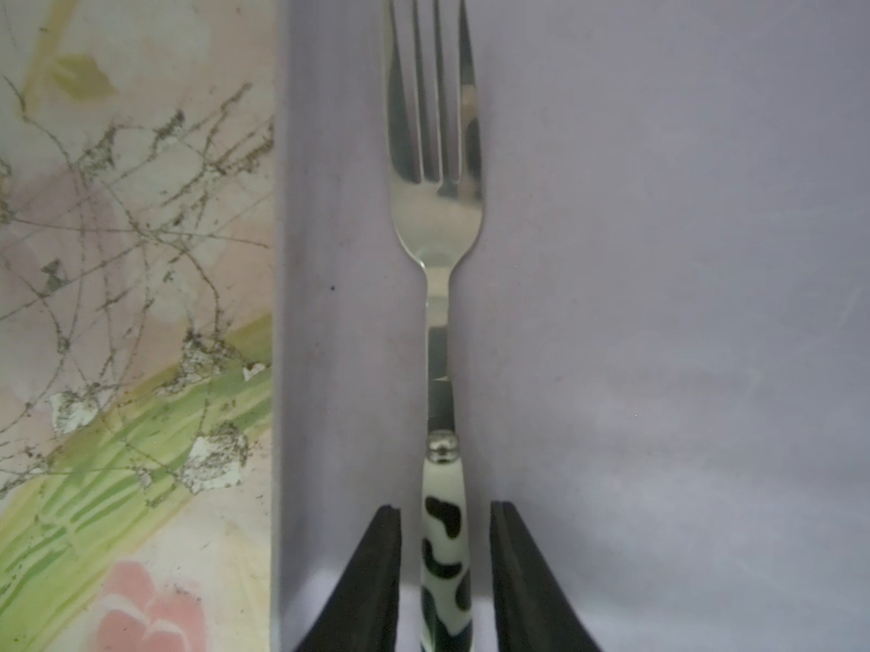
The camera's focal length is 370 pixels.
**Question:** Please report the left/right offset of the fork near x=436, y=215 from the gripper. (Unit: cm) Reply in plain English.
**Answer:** For the fork near x=436, y=215: 0.3 cm to the left.

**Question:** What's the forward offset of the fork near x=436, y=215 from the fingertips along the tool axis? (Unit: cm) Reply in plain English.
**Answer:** 2.9 cm ahead.

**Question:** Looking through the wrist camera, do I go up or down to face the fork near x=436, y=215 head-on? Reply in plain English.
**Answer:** Should be up.

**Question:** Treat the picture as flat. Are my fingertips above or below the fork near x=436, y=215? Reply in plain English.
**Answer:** The fingertips appear below the fork near x=436, y=215 in the picture.

